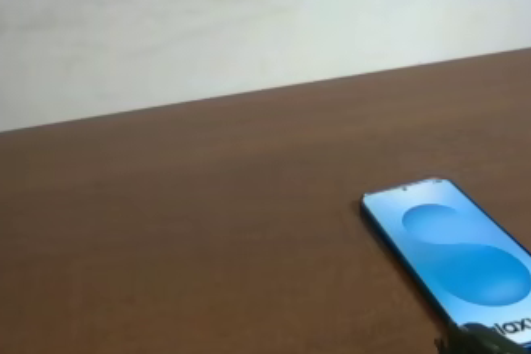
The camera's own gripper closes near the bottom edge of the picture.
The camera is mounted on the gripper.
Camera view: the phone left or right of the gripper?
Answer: Right.
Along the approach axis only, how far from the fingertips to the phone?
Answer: Looks like 18.1 cm.
